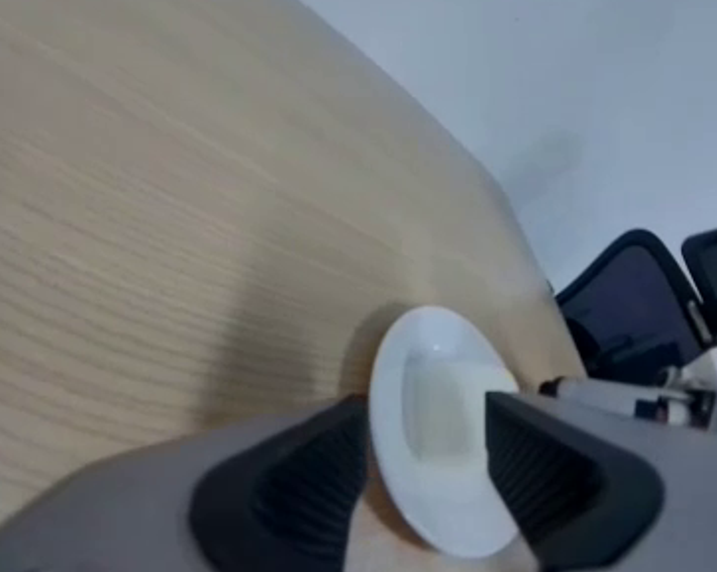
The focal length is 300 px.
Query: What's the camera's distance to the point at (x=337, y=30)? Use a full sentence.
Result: The estimated depth of the point at (x=337, y=30) from the camera is 41.3 centimeters.
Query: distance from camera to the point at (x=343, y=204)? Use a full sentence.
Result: The distance from the camera to the point at (x=343, y=204) is 21.9 centimeters.
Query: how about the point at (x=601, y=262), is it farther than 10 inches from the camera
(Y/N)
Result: Y.
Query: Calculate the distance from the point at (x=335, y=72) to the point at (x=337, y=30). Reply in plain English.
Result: Straight-line distance, the point at (x=335, y=72) to the point at (x=337, y=30): 19.4 centimeters.
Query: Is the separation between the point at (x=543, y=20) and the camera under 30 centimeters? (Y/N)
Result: N.
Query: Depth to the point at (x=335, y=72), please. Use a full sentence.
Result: In this image, the depth of the point at (x=335, y=72) is roughly 32.3 centimeters.
